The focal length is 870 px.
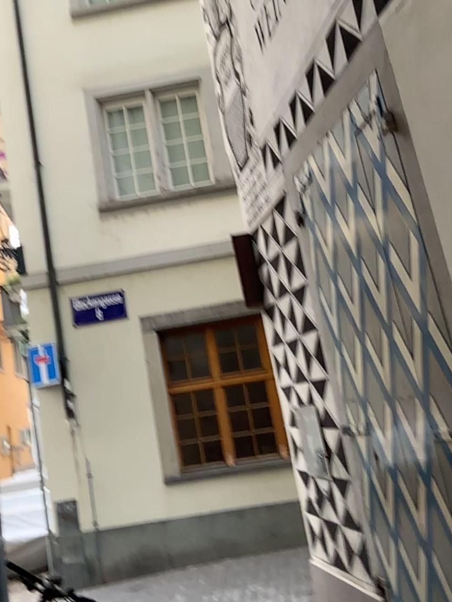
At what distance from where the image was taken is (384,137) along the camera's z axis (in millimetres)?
3310

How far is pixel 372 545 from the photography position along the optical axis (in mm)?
4391

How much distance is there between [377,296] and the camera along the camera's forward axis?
373 centimetres

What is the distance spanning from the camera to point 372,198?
358 cm

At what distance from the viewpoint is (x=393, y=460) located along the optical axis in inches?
154
